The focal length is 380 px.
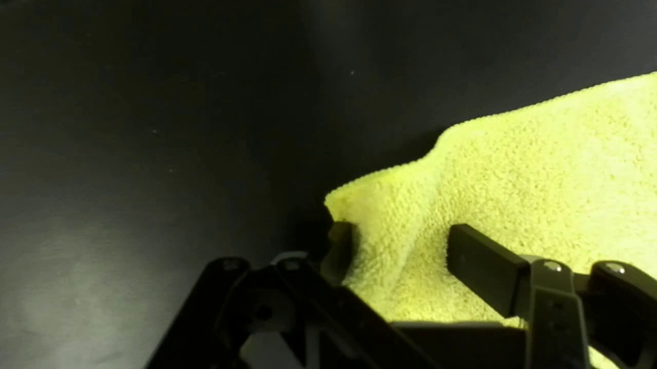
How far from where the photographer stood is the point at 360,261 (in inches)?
5.92

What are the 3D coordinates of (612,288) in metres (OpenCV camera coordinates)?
(0.081, 0.030, 0.109)

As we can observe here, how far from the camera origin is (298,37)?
0.528ft

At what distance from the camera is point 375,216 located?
0.152 m

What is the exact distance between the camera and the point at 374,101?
0.538ft

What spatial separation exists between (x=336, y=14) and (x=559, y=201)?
12.4 cm

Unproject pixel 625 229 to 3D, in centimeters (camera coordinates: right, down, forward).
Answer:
(12.7, 1.9, 16.2)

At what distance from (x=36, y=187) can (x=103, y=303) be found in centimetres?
5.6

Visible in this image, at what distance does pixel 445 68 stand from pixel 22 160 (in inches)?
7.23

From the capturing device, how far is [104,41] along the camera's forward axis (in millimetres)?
157

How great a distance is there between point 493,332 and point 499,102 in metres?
0.110

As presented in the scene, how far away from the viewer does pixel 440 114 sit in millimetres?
166

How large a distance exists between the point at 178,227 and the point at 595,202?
177 millimetres

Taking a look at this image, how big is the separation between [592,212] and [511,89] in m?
0.063

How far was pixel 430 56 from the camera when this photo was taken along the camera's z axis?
16.4 cm

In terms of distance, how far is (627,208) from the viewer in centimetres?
16.1

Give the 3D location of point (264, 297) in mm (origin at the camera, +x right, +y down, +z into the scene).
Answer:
(-19, 32, 108)

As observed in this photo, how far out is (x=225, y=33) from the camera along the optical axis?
0.159m
